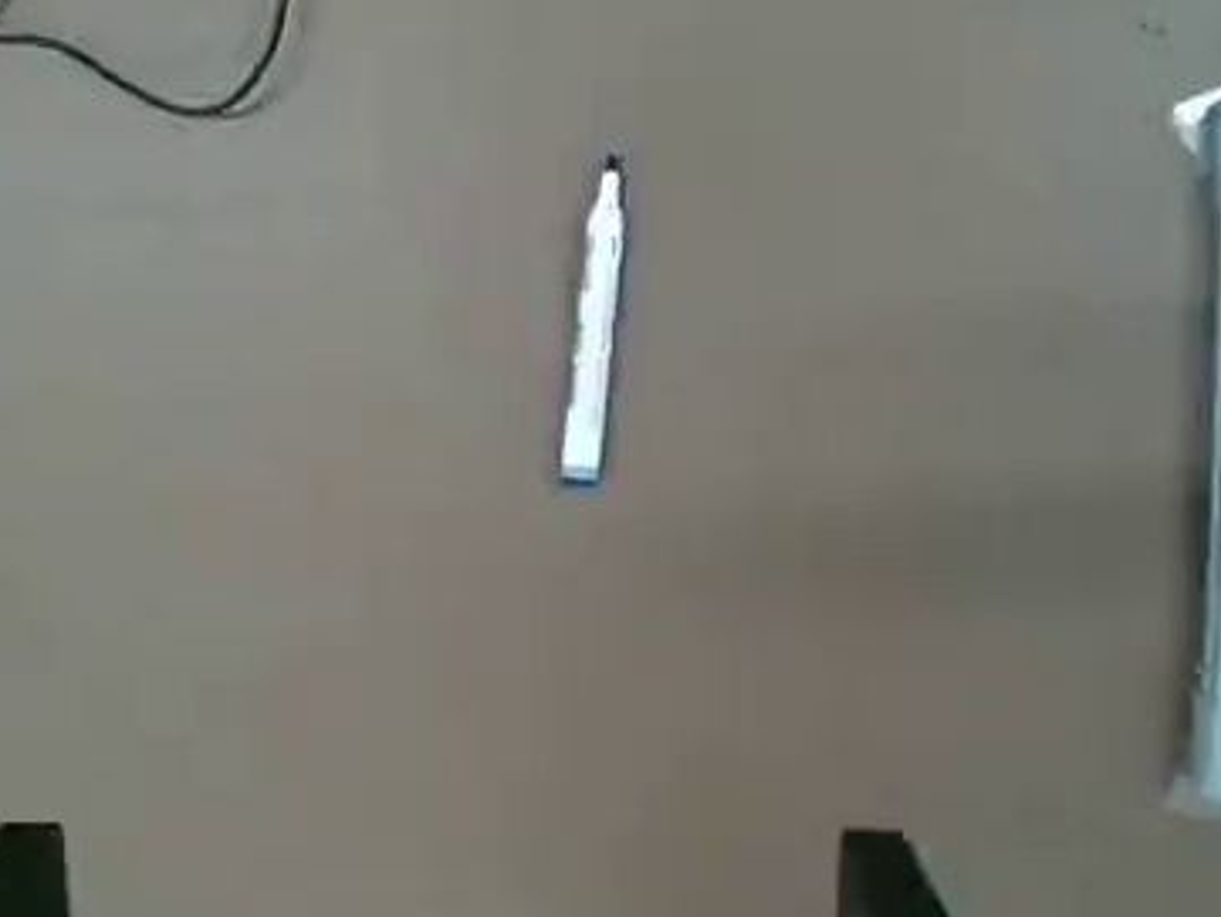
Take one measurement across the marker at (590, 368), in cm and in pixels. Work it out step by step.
Actual size ≈ 13.8 cm
Opposite edges: (579, 486), (611, 159)
Size in the image = √((611 − 579)² + (486 − 159)²) = 329 px
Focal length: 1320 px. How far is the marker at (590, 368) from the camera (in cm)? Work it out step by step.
Depth = focal length × actual size / size in the image = 1320 × 13.8 / 329 = 55.4 cm
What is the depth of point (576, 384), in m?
0.558
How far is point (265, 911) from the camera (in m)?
0.595
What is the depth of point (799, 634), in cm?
56.8
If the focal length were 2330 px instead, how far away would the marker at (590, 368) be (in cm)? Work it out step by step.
Depth = focal length × actual size / size in the image = 2330 × 13.8 / 329 = 97.7 cm
